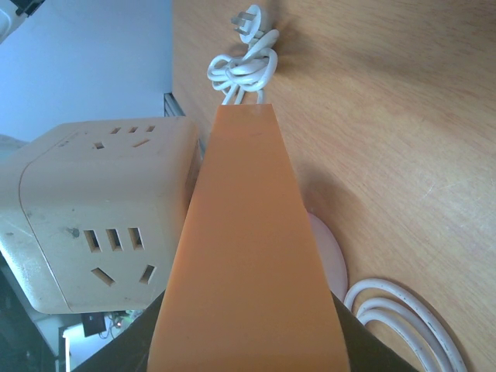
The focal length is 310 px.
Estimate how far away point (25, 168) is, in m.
0.092
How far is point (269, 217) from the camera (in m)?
0.094
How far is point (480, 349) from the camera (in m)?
0.173
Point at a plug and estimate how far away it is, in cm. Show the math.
Pixel: (252, 22)
Opposite edges: (239, 32), (267, 14)
Size in pixels = √((267 − 239)² + (32 − 14)²) = 33 px
Real size ≈ 3.2 cm
Distance = focal length × real size / size in pixels = 310 × 3.2 / 33 = 30.1 cm
